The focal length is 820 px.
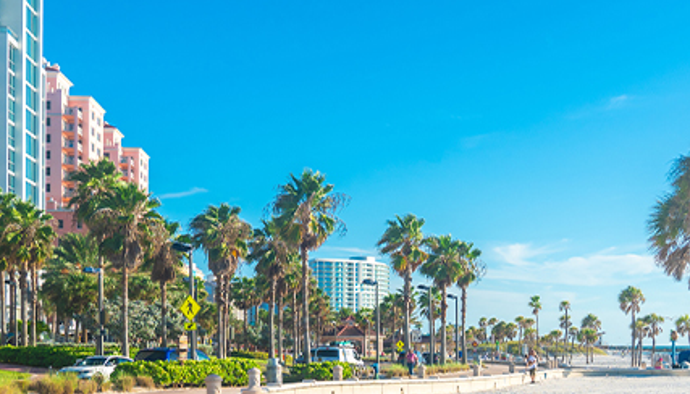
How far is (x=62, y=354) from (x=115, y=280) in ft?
81.9

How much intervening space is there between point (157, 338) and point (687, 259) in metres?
56.8

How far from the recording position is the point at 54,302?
73.4 m

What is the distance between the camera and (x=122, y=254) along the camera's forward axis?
47649 mm

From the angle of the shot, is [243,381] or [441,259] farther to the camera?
[441,259]

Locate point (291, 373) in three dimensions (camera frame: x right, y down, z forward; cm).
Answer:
(-256, 845, 3903)

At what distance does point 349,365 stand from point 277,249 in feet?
69.1

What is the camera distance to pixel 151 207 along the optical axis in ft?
165

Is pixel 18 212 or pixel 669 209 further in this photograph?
pixel 18 212

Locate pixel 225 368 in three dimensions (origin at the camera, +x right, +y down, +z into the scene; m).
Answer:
(-5.19, 7.45, 35.22)

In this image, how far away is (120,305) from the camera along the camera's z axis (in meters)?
64.9

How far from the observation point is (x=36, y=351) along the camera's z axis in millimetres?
47762

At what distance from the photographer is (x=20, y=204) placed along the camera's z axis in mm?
55191

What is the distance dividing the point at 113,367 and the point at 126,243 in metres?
13.3

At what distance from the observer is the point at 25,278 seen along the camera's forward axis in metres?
57.1

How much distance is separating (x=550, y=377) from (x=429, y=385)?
22.4m

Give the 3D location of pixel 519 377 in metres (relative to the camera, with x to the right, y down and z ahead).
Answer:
(10.03, 10.42, 48.04)

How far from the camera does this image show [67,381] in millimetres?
26693

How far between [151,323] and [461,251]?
1137 inches

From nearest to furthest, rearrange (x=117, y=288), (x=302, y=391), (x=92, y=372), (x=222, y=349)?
1. (x=302, y=391)
2. (x=92, y=372)
3. (x=222, y=349)
4. (x=117, y=288)

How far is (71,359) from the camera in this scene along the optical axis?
152 ft

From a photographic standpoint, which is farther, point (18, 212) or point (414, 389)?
point (18, 212)

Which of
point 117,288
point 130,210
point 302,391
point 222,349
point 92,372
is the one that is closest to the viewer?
point 302,391
